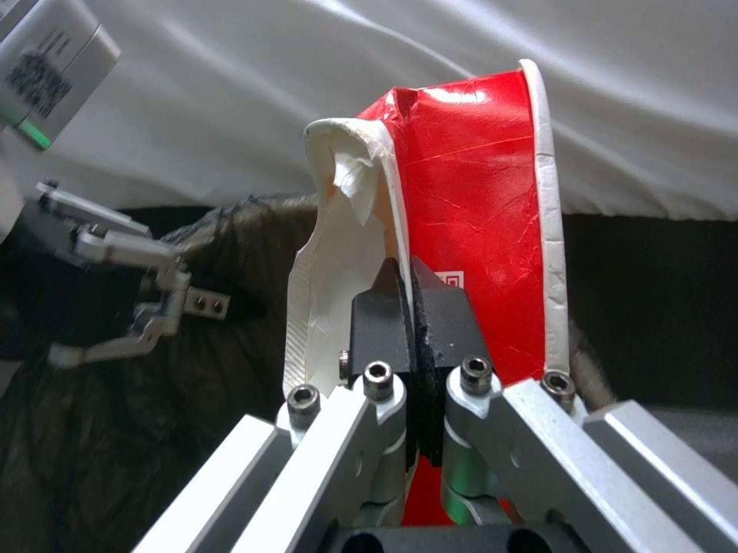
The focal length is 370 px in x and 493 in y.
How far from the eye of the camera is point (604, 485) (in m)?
0.063

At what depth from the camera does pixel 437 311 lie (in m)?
0.114

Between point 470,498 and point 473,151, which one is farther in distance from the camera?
point 473,151

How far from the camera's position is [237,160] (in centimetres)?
34.2

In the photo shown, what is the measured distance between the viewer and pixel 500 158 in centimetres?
16.4

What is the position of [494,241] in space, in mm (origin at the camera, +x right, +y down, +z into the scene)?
(52, -11, 158)

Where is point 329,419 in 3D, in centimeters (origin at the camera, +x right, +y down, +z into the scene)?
(-0.9, 2.3, 8.0)

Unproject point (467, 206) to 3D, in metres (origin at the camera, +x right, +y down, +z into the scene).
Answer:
(0.042, -0.022, 0.164)

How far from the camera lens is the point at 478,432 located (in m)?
0.088

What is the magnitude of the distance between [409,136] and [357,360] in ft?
0.311

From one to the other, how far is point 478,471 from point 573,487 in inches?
1.21

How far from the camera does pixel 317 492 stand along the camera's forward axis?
65 millimetres

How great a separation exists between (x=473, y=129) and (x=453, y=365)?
98mm

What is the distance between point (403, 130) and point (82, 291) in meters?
0.176

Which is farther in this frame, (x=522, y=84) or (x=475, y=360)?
(x=522, y=84)

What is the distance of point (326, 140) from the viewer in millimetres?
160

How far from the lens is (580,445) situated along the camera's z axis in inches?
2.77

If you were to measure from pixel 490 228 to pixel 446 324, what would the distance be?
0.063 m

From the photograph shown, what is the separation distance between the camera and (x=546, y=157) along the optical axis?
158 mm

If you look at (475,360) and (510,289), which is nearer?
(475,360)

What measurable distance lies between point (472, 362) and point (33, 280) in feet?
0.722
